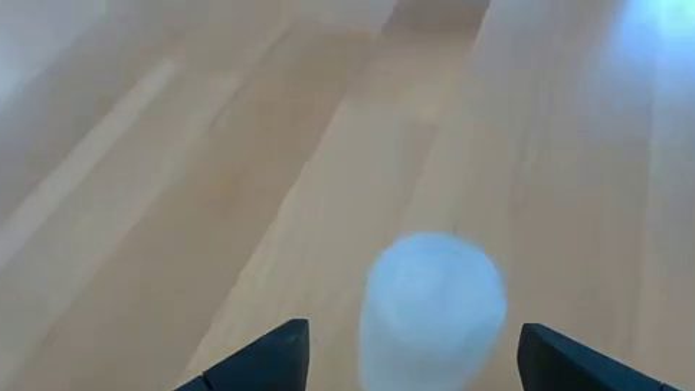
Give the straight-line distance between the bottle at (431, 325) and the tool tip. About 0.007 m.
